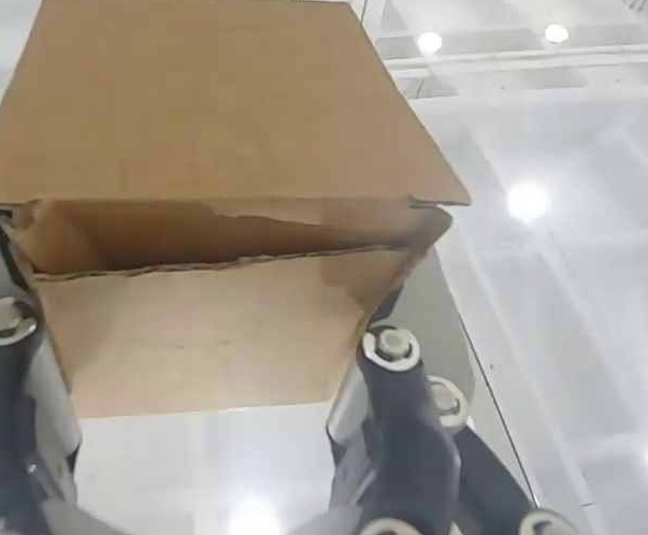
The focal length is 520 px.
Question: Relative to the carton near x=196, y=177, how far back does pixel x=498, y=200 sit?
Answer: Pixel x=498, y=200 is farther by 7.13 metres.

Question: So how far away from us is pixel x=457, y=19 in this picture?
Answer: Close to 8.02 metres.

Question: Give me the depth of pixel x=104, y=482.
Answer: Estimated at 5.39 metres.

